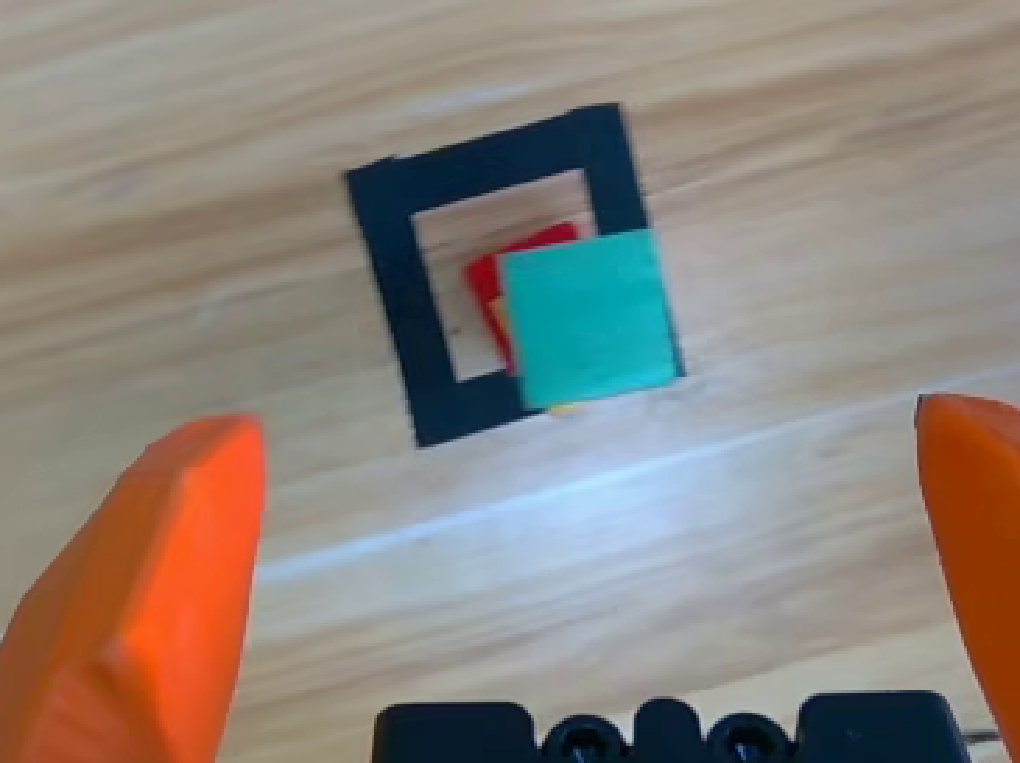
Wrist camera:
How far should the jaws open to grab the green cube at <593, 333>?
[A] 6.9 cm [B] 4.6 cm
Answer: B
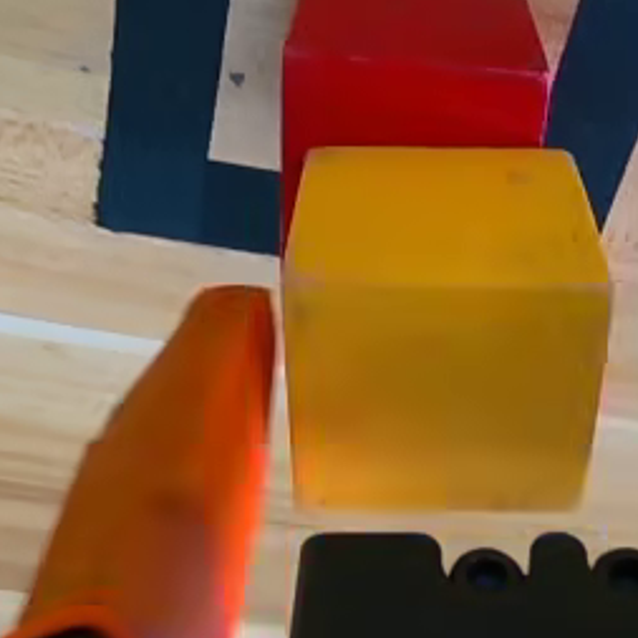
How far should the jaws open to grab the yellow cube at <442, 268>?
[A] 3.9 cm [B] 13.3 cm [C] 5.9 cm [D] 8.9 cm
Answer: A
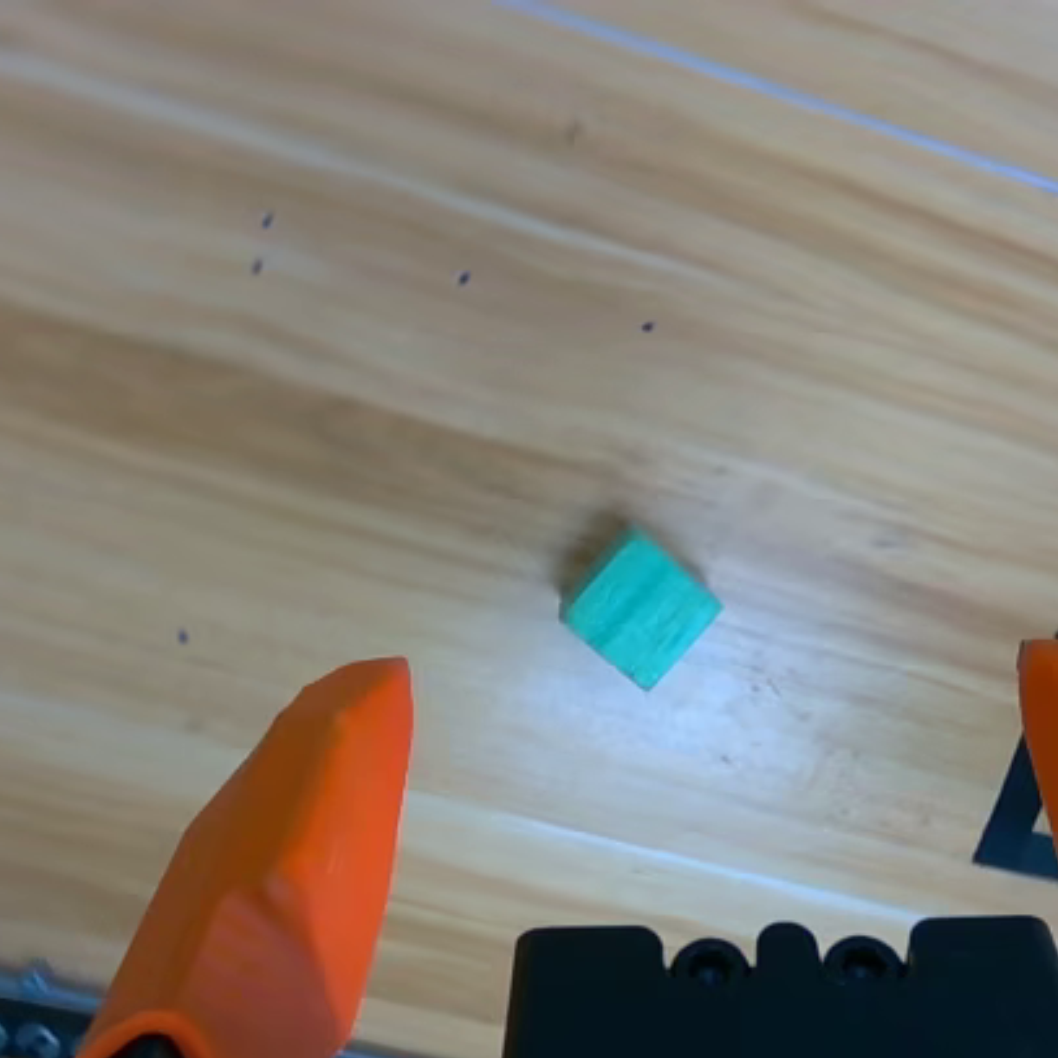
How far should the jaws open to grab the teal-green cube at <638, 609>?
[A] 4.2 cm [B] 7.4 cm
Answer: A
